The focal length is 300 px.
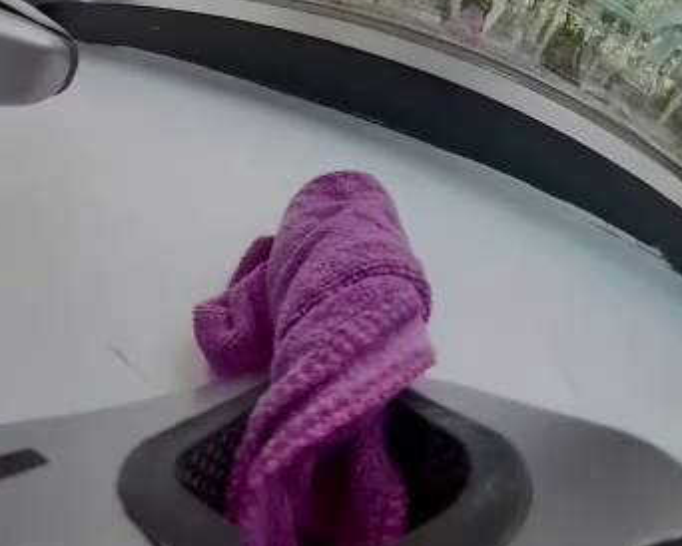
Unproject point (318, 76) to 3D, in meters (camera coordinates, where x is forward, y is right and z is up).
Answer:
(0.190, -0.017, 0.143)

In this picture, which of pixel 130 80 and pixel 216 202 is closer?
pixel 216 202

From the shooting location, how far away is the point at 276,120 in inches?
7.70

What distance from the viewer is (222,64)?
0.679ft

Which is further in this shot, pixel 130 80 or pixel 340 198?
pixel 130 80

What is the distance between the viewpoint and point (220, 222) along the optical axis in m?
0.15

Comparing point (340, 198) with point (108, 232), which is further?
point (108, 232)

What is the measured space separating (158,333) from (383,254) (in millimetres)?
105

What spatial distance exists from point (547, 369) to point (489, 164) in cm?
14.0

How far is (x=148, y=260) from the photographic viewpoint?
0.452ft

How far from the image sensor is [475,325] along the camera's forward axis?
0.15 m

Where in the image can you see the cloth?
(332,357)

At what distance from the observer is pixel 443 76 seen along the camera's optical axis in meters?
0.16

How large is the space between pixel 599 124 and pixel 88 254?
14.49 inches

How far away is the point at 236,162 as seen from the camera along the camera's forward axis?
17.3 centimetres

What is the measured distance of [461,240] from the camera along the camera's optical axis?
170 mm

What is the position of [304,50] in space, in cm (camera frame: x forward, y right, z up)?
(17.7, -2.6, 15.7)

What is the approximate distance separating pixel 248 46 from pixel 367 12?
0.368 feet
